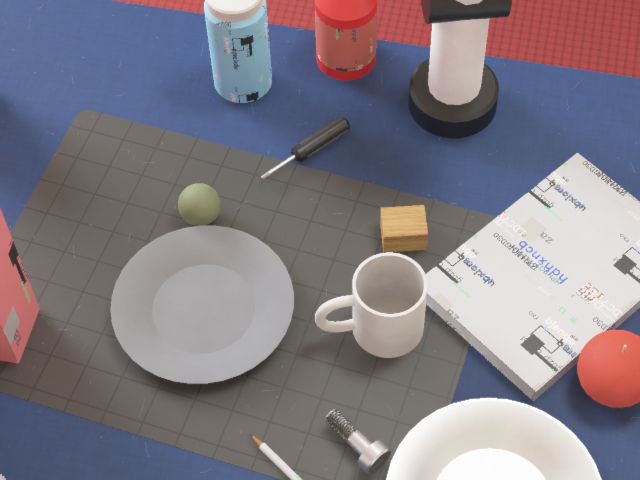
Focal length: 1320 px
Operator: Tell me the distance from the viewpoint to the screwdriver seen at 315,142. (Unit: feet) Roughly is fine. Say it as you would aloud.
Robot: Four feet
Operator: How far do you reckon the book seen at 544,276 is from the plate seen at 202,304 (feet)? Roughly is fine. Say it as you would aloud.
Robot: One foot
Operator: What's the distance between the spot at 627,237 and the spot at 151,3 (feet)? Roughly is fine. Say it as you would aloud.
Robot: Five feet
Operator: What is the distance between the camera and the book seen at 544,276 (feet)? Roughly is fine. Say it as you would aloud.
Robot: Four feet
Operator: depth from camera for the plate seen at 202,304
(Unit: feet) Roughly is fine. Say it as you would aloud.
Robot: Four feet
